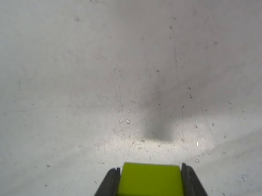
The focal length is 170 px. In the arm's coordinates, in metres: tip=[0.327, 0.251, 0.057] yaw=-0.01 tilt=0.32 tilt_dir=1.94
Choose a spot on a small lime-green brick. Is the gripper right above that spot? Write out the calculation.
Small lime-green brick: at (150, 183)
Spot straight below the gripper: (150, 177)
Offset right in the picture ≈ 0.001 m
Offset up in the picture ≈ 0.008 m (as if seen from straight overhead; perspective puts the point's pixel below the landing spot)
Picture right, in the arm's axes = (cos(yaw), sin(yaw)) = (cos(-0.01), sin(-0.01)) = (1.000, -0.010)
Picture up, in the arm's axes = (-sin(yaw), cos(yaw)) = (0.010, 1.000)
Move = offset right × picture right + offset up × picture up = 0.001 × (1.000, -0.010) + 0.008 × (0.010, 1.000) = (0.001, 0.008) m
New position = tip + move = (0.327, 0.251) + (0.001, 0.008) = (0.328, 0.259) m
Distance to move = √(0.001² + 0.008²) = 0.008 m
Lined up (within 0.02 m)? 0.008 < 0.02, so yes
